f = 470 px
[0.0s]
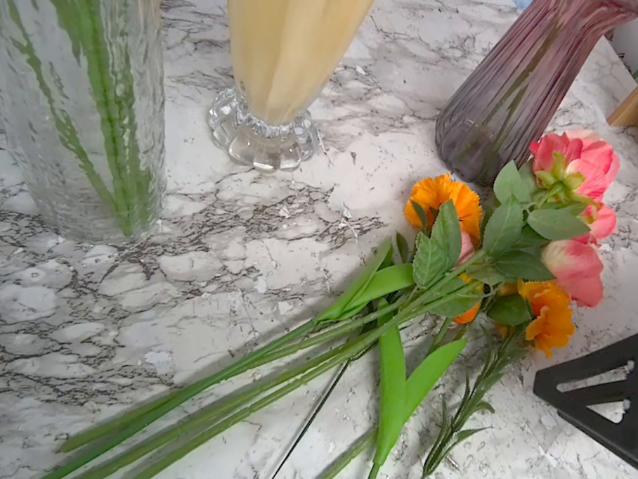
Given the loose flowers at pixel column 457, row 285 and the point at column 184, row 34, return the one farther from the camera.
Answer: the point at column 184, row 34
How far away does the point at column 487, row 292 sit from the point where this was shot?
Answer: 14.6 inches
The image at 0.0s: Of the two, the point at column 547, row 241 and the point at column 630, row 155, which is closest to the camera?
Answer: the point at column 547, row 241
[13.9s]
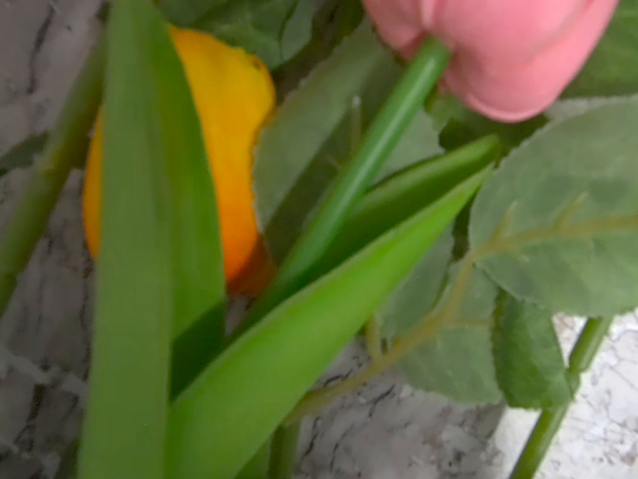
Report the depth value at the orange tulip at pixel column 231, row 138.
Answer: 3.3 inches
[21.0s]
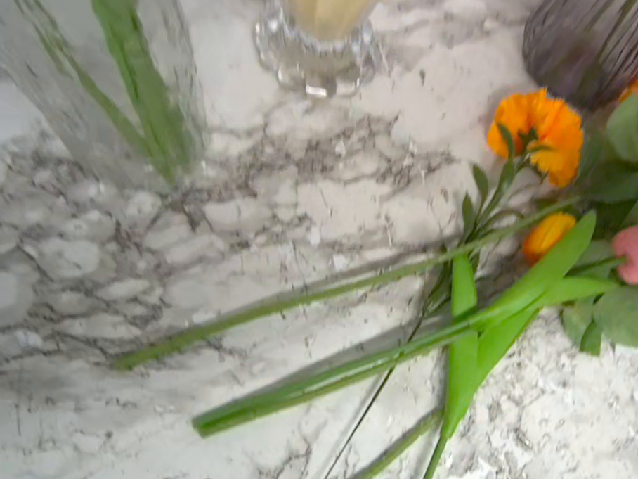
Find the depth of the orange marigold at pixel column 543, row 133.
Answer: 12.8 inches
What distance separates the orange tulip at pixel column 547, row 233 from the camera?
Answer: 12.3 inches
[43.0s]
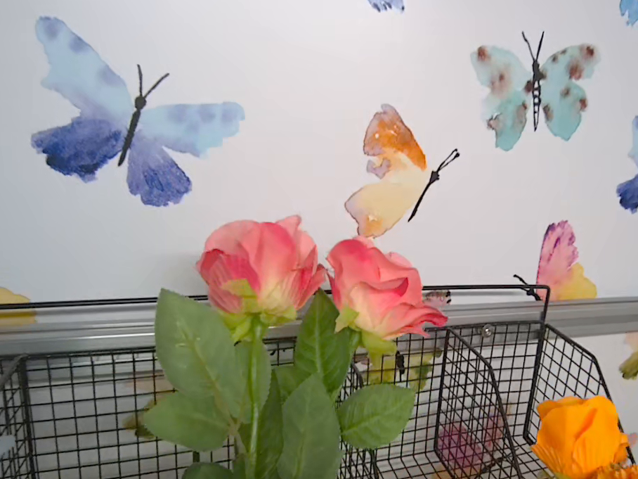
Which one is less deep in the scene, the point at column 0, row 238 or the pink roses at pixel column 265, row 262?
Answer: the pink roses at pixel column 265, row 262
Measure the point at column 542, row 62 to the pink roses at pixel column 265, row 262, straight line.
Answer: 13.2 inches
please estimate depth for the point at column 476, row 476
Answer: 19.6 inches
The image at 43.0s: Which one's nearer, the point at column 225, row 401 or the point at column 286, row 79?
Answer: the point at column 225, row 401
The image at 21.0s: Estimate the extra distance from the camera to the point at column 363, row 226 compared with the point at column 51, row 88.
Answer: 4.0 inches
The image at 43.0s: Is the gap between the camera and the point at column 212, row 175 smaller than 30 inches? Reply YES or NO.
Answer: YES
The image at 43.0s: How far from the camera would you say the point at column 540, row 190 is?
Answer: 18.2 inches
